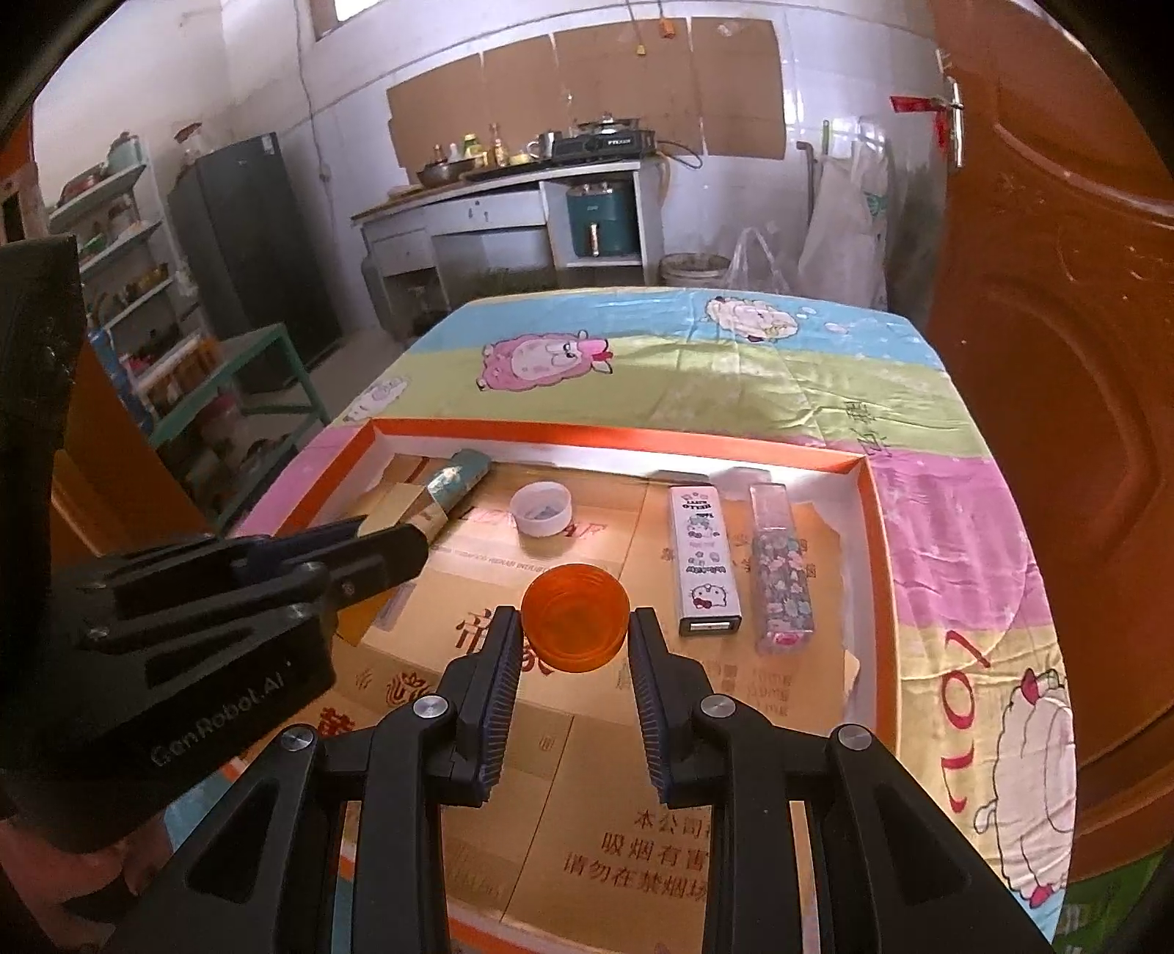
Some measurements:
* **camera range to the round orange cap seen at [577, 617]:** 12.3 centimeters
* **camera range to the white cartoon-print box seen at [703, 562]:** 18.5 centimeters
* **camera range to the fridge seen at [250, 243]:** 160.0 centimeters
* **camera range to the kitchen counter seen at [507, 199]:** 129.4 centimeters
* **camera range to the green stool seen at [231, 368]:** 106.0 centimeters
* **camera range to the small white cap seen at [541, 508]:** 22.7 centimeters
